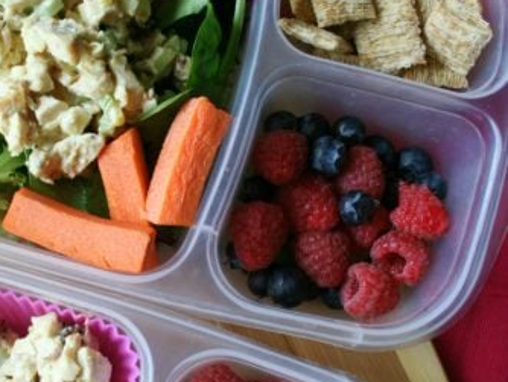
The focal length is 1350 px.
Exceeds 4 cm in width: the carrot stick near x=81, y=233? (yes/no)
no
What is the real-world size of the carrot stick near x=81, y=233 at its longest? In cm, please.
5.0 cm
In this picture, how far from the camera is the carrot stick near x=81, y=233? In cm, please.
43.3 cm
